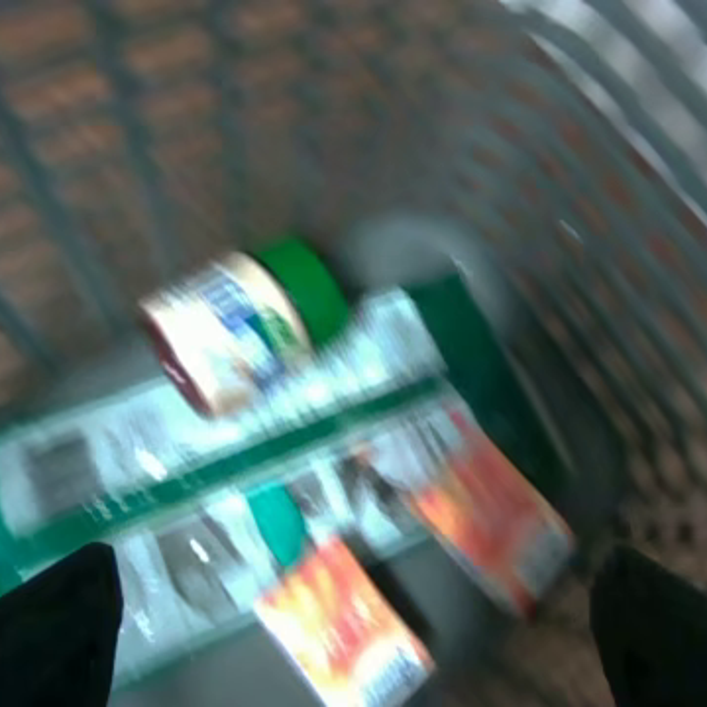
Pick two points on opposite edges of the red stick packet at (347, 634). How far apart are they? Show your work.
Physical size: about 5.1 cm
Edges: (301, 670), (388, 603)
Apparent size = sqrt((388 - 301)^2 + (670 - 603)^2) = 110 px
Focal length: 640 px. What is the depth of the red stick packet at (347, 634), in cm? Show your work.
Depth = focal length * physical size / apparent size = 640 * 5.1 / 110 = 29.7 cm
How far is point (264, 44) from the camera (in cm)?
22.1
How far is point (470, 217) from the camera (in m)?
0.387
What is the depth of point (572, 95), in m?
0.283
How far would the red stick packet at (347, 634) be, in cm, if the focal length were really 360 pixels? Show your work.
Depth = focal length * physical size / apparent size = 360 * 5.1 / 110 = 16.7 cm
